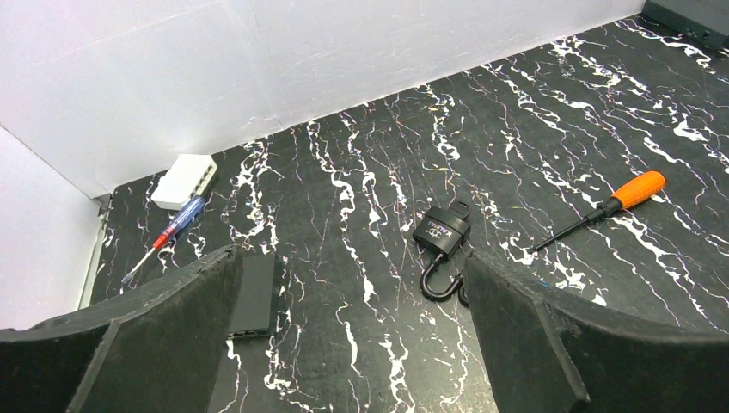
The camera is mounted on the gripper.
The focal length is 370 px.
Query: Depth reading at the spot at pixel (27,197) (centimeters)?
Result: 54.8 cm.
Query: The spot at pixel (52,125) closer than the spot at pixel (387,395)?
Result: No.
Query: i need the depth for the spot at pixel (128,38)
In centimeters, please.
Result: 50.9 cm.
Query: How far does the spot at pixel (640,107) lie from the point of view of this shot (centimeters)?
Result: 54.3 cm.
Query: Along the viewing direction, how far away is the spot at pixel (552,74) (centimeters)?
Result: 62.6 cm.
